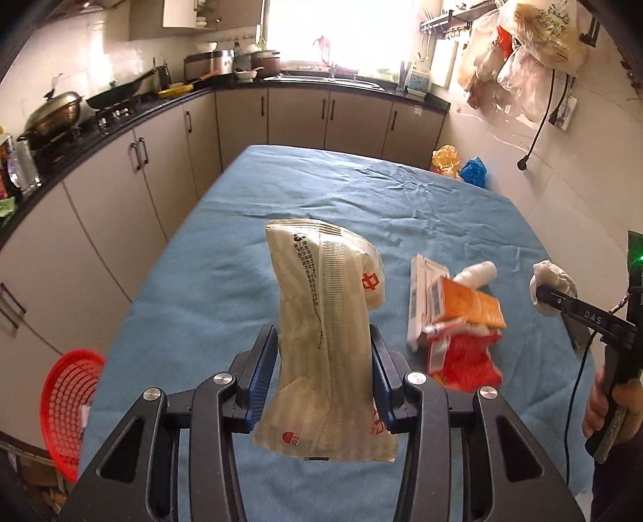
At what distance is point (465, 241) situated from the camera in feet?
1.161

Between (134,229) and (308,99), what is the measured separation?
1.166 meters

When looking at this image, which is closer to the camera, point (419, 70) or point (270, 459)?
point (270, 459)

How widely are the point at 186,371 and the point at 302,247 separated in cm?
16.6

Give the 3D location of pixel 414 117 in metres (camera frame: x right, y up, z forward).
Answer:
(0.566, 0.901, 1.206)

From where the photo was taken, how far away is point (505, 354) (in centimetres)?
22.0

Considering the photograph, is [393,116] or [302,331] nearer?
[302,331]

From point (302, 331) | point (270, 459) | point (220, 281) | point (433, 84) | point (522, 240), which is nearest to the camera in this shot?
point (302, 331)

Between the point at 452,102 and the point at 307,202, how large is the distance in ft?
4.444

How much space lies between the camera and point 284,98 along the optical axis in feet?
3.997

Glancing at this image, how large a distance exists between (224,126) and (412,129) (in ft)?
3.957

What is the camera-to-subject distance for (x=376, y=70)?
4.623 ft

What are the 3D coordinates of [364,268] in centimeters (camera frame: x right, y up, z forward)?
(2.0, 0.0, 11.0)

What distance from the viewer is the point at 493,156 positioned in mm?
744

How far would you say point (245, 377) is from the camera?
78 mm

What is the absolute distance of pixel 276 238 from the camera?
0.118m

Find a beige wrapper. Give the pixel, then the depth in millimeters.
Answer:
(325, 321), 99 millimeters

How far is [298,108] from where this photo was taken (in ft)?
4.125
